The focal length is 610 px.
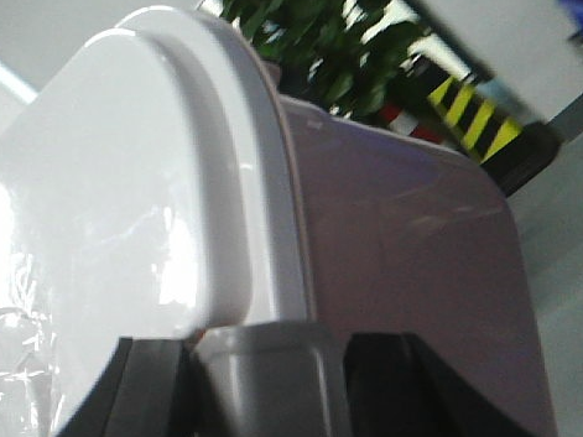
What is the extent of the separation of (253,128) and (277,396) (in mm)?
62

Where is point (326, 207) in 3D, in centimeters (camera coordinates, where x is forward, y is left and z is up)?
(16.0, -0.9, 0.3)

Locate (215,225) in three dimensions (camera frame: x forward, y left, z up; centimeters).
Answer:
(12.5, 1.5, -0.2)

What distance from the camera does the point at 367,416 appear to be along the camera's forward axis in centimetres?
9.1

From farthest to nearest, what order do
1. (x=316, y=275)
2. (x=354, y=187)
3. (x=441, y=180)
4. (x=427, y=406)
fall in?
(x=441, y=180), (x=354, y=187), (x=316, y=275), (x=427, y=406)

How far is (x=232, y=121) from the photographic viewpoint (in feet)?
0.454

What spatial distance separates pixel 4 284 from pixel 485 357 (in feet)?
0.566

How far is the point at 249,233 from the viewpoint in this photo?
12.6cm

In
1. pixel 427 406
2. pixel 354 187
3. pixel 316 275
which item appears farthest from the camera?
pixel 354 187

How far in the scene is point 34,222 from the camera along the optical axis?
0.206 m

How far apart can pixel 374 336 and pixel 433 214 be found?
0.398 ft

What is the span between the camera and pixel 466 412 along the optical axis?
8.7 centimetres

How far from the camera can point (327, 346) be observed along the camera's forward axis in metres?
0.109

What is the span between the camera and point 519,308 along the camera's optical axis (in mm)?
250

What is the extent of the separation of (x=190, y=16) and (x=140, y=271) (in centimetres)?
7.1

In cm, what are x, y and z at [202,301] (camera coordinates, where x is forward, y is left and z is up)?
(11.9, 1.7, -1.6)

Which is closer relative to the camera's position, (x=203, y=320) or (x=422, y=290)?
(x=203, y=320)

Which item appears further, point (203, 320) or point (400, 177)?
point (400, 177)

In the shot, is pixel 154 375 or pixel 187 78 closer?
pixel 154 375

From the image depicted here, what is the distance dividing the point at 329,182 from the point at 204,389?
78 millimetres

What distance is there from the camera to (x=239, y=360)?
10.5 cm

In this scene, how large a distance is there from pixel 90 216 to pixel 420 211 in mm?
112

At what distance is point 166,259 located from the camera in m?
0.133
